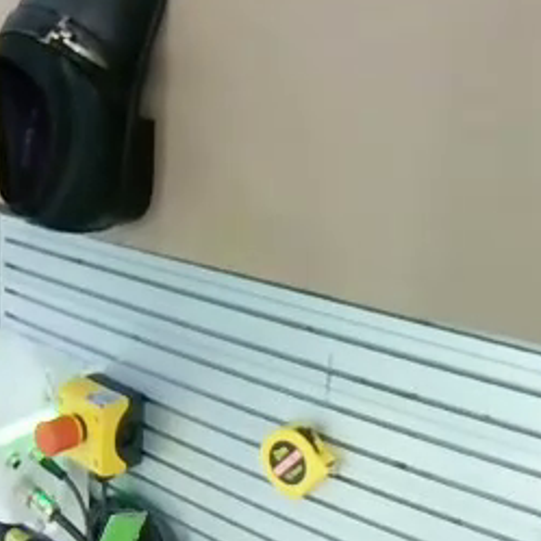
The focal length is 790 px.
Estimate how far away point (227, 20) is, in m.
0.470
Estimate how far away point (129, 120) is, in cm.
48.7
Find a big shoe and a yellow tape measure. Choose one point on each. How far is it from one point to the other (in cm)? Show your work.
Big shoe: pixel (70, 53), depth ≈ 44.8 cm
Yellow tape measure: pixel (298, 461), depth ≈ 64.8 cm
Offset across the image ≈ 31.5 cm
Depth offset = 64.8 − 44.8 = 20.0 cm
Straight-line distance = √(offset across the image² + depth offset²) = √(31.5² + 20.0²) = 37.3 cm
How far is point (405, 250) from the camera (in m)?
0.432
